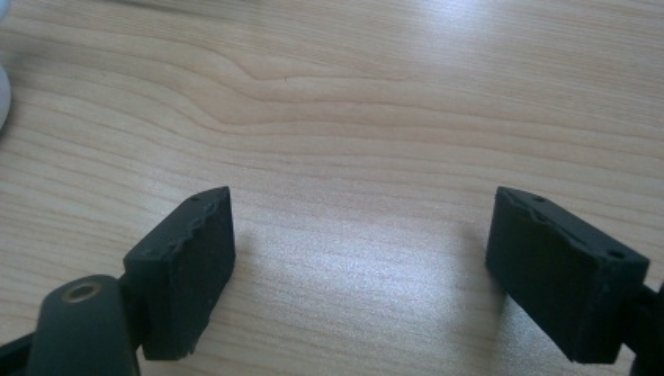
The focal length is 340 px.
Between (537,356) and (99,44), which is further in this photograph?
(99,44)

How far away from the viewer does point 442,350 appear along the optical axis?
0.095 metres

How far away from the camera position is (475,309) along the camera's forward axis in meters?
0.100

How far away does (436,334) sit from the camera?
97mm

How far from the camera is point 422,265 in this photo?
0.106 meters

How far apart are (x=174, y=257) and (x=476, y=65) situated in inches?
5.52

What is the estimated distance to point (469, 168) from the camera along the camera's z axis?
12.2 cm

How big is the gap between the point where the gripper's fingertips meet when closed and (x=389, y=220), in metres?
0.011

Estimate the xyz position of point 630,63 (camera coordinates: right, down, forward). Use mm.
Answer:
(128, -53, 145)

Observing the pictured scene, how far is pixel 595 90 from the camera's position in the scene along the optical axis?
13.9 centimetres

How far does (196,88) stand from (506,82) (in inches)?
5.06

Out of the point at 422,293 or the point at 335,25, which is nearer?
the point at 422,293

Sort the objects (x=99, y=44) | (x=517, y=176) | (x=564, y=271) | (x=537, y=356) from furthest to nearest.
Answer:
(x=99, y=44) > (x=517, y=176) > (x=537, y=356) > (x=564, y=271)

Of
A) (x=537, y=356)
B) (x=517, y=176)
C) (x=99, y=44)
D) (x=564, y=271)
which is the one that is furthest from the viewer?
(x=99, y=44)

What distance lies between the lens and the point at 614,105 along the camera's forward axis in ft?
0.443

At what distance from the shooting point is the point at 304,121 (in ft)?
0.433

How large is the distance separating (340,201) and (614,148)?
0.344ft

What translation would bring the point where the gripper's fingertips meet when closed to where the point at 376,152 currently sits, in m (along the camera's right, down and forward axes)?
(0.008, -0.019, 0.013)

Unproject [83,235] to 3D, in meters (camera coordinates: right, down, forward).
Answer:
(-0.081, 0.016, 0.110)

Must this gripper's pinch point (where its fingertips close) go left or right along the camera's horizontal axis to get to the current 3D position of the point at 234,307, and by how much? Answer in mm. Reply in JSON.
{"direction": "left", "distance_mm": 37}

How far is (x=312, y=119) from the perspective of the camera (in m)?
0.132

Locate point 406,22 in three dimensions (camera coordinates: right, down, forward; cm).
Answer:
(3.5, -7.7, 15.8)

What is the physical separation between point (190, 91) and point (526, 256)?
0.431 feet

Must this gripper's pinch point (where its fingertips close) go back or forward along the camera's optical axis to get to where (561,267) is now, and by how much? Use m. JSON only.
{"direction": "back", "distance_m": 0.047}

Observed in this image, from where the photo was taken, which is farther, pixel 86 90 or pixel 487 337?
pixel 86 90

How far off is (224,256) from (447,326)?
0.215 ft

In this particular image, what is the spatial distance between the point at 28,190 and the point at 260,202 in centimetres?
8.1
